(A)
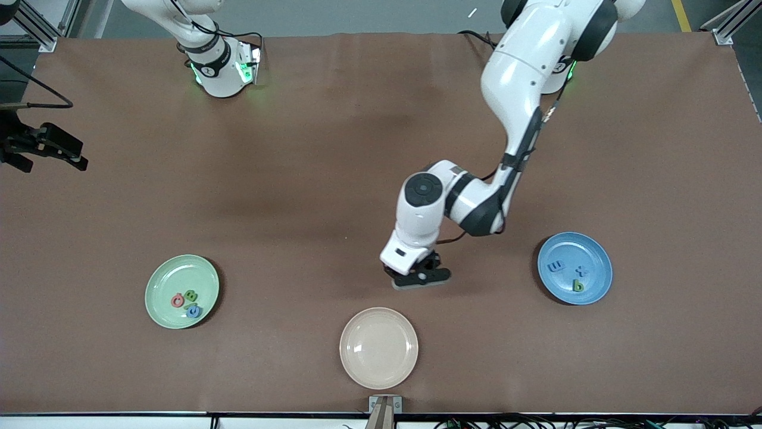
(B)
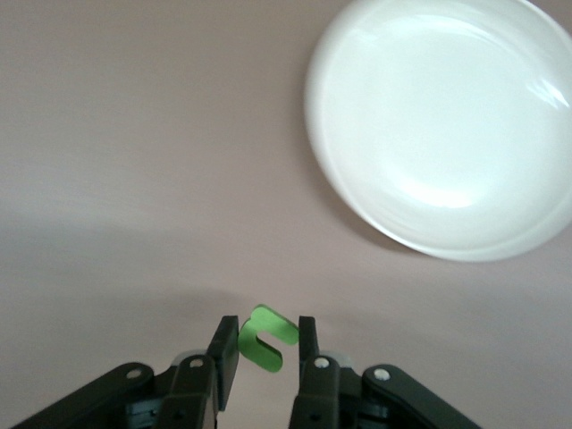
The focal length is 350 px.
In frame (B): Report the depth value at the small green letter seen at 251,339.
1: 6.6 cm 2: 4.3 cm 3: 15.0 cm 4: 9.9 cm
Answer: 3
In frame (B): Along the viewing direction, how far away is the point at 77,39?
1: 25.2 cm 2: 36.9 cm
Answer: 1
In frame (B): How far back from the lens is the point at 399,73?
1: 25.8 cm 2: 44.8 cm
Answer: 1
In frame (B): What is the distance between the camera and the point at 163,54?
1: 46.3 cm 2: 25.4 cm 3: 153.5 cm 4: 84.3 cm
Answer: 2
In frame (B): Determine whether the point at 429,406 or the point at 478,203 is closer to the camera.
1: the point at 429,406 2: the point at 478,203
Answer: 1
